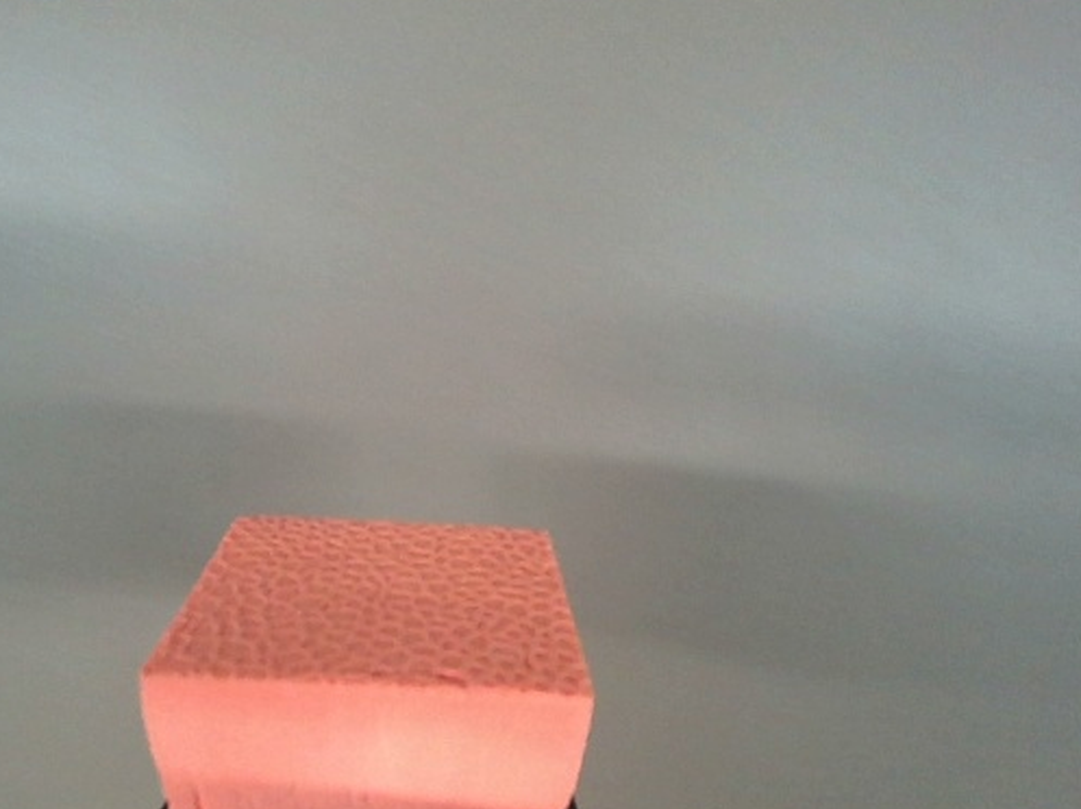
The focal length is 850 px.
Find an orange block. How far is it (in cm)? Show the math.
Position in the image: (366, 690)
Opposite edges: (157, 764), (579, 764)
Apparent size = 579 − 157 = 422 px
Actual size ≈ 5.8 cm
Depth = focal length × actual size / apparent size = 850 × 5.8 / 422 = 11.7 cm
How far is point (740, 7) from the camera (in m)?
0.27
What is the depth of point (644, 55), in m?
0.27
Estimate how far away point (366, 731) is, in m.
0.11
